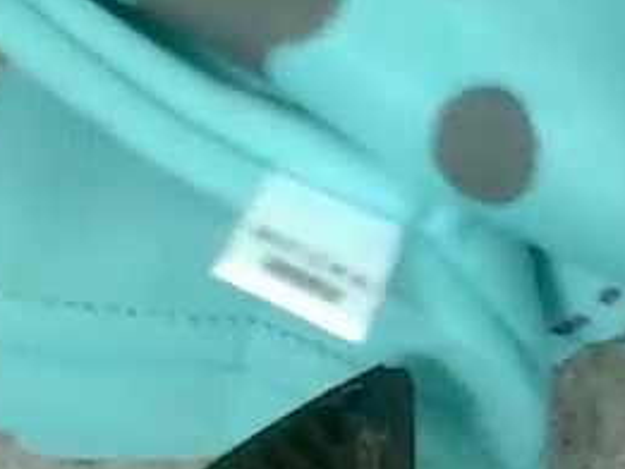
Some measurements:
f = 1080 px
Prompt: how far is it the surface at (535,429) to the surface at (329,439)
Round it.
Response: 3 cm

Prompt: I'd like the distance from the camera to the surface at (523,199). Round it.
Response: 12 cm

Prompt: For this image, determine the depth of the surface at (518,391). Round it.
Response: 13 cm

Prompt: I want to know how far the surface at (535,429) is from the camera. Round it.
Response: 13 cm

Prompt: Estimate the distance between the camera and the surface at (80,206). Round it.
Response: 14 cm

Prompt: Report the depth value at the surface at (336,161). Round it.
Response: 12 cm

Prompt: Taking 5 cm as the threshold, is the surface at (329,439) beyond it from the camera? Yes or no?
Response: Yes

